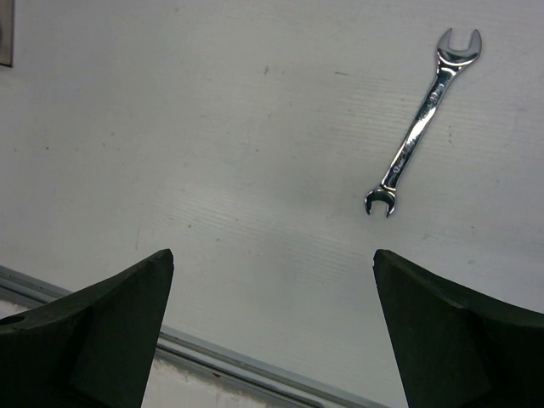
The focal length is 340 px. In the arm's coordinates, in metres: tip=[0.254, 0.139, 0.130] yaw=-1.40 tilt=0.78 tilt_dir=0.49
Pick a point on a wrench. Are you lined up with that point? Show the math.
Wrench: pixel (452, 59)
Going straight down, the gripper lands at: (322, 215)
Offset right in the image ≈ 0.095 m
Offset up in the image ≈ 0.118 m
Image right, in the arm's axes = (cos(yaw), sin(yaw)) = (cos(-1.40), sin(-1.40)) = (0.170, -0.985)
Image up, in the arm's axes = (-sin(yaw), cos(yaw)) = (0.985, 0.170)
Move = offset right · image right + offset up · image up = 0.095 · (0.170, -0.985) + 0.118 · (0.985, 0.170) = (0.132, -0.074) m
Target = tip + move = (0.254, 0.139) + (0.132, -0.074) = (0.386, 0.065) m
Distance to move = √(0.132² + (-0.074)²) = 0.151 m
Lined up (within 0.02 m)? 0.151 ≥ 0.02, so no
